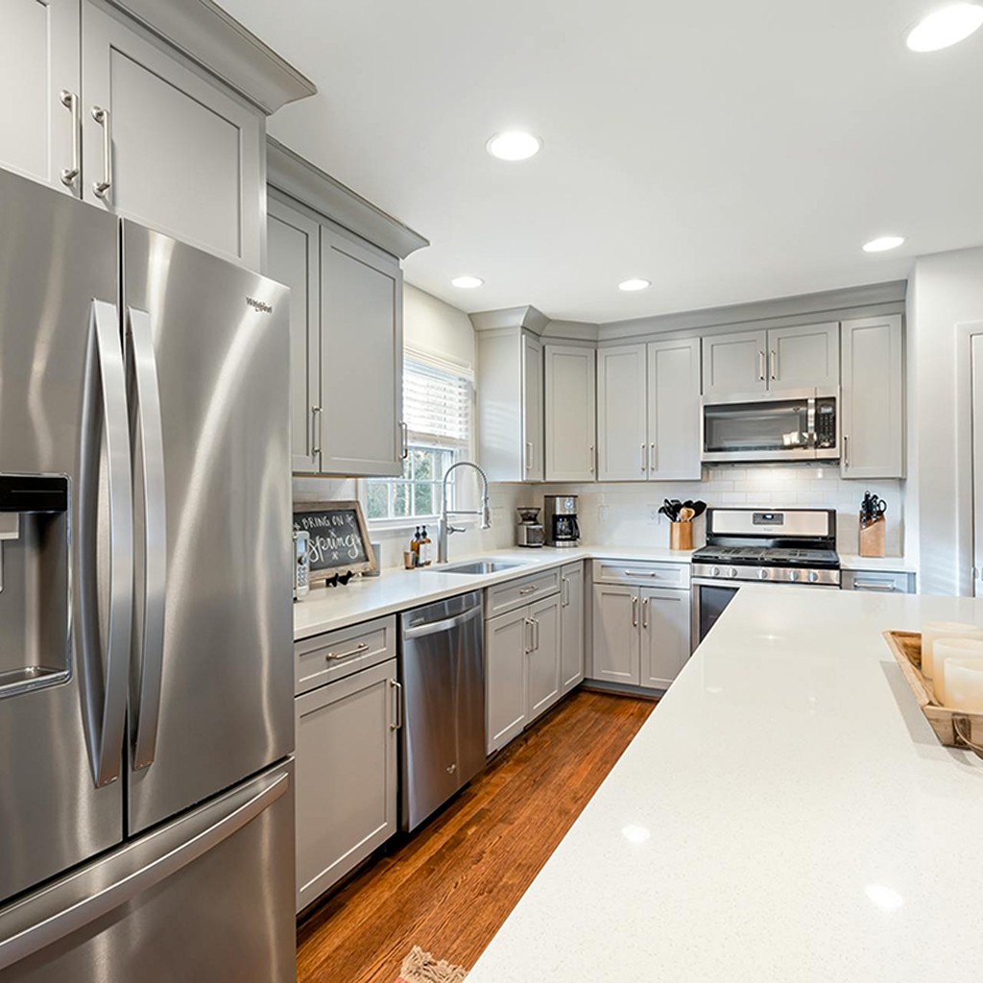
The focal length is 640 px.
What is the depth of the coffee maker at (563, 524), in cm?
459.0
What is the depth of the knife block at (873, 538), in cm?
377.9
